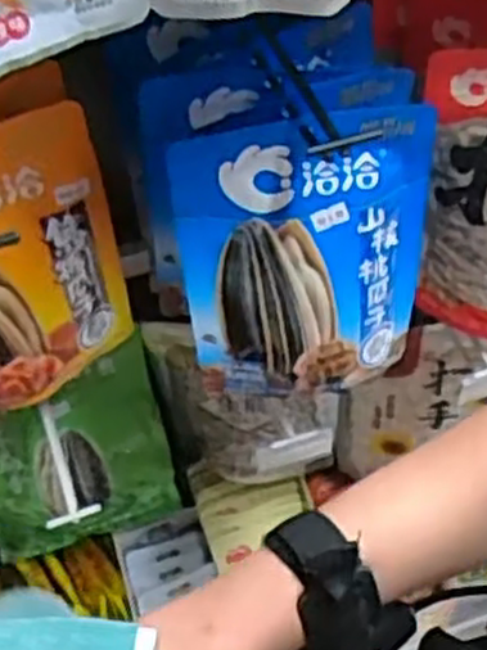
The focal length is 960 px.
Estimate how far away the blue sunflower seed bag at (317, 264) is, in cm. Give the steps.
Edge pixels: (306, 117), (306, 385)
Real size ~ 16.3 cm
Apparent size = 385 - 117 = 268 px
Depth = focal length * real size / apparent size = 960 * 16.3 / 268 = 58.4 cm
